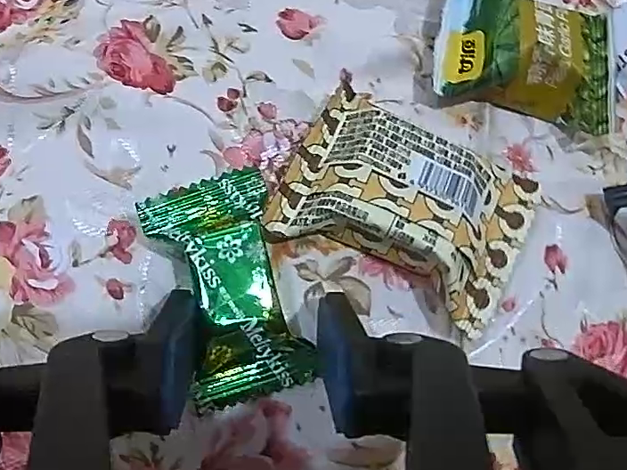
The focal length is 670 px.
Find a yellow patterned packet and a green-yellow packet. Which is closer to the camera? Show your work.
Yellow patterned packet: at (373, 181), depth: about 17.8 cm
Green-yellow packet: at (517, 52), depth: about 20.1 cm
Depths: 17.8 < 20.1
Closer: yellow patterned packet
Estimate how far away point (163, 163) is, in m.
0.189
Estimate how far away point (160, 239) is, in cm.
17.6
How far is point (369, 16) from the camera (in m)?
0.227
